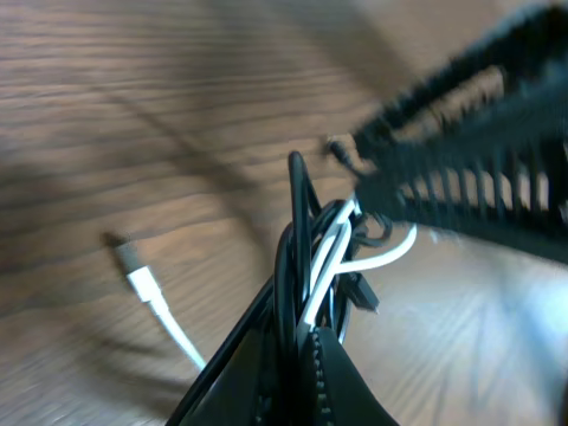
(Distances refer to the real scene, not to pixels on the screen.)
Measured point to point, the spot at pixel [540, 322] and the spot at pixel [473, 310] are 18.7 cm apart.
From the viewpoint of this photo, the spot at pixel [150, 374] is 16.7 cm away.
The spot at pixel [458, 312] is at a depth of 35.5 cm.
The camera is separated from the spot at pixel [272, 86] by 26.9 cm.
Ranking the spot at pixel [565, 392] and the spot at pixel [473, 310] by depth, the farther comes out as the spot at pixel [565, 392].
